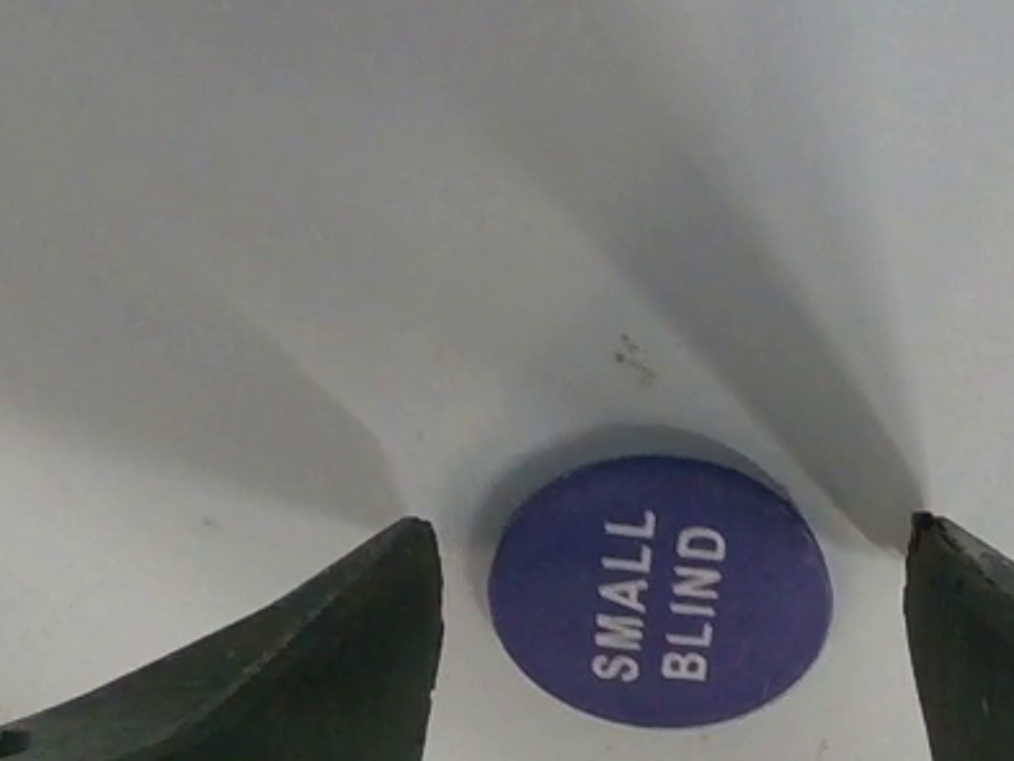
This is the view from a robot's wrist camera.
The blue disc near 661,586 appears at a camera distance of 0.153 m.
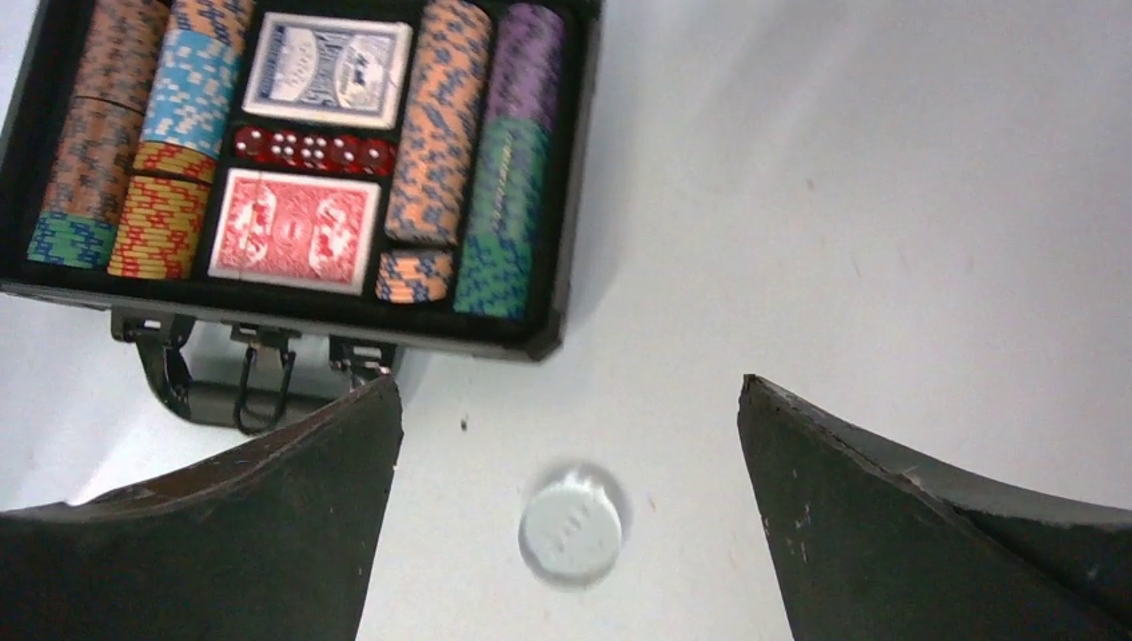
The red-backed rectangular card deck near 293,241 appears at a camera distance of 0.323 m.
